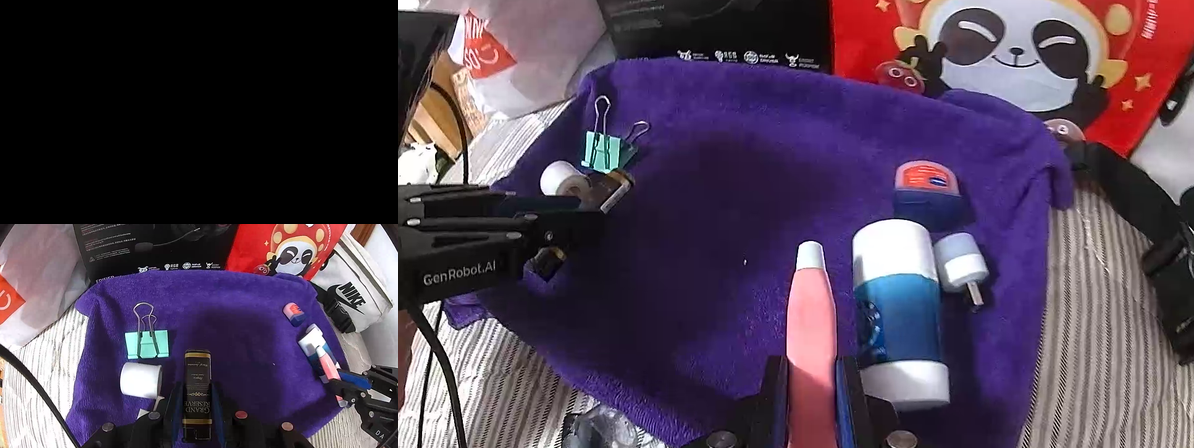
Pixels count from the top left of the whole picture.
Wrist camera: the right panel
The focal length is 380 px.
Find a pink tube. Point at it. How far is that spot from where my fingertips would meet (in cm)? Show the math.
Where the fingertips would meet: at (815, 374), depth: about 12.9 cm
Pink tube: at (811, 321), depth: about 12.3 cm
Ahead = object depth - fingertip depth = 12.3 - 12.9 = -0.6 cm
Right of the fingertips: about -0.1 cm
Down from the fingertips: about -2.0 cm
Straight-line distance = sqrt(ahead^2 + right^2 + down^2) = sqrt((-0.6)^2 + (-0.1)^2 + (-2.0)^2) = 2.1 cm
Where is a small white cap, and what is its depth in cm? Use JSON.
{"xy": [960, 262], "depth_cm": 16.0}
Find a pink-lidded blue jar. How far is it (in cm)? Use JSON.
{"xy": [928, 188], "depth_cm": 18.2}
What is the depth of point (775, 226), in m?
0.201
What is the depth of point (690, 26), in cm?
24.5
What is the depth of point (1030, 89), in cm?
18.8
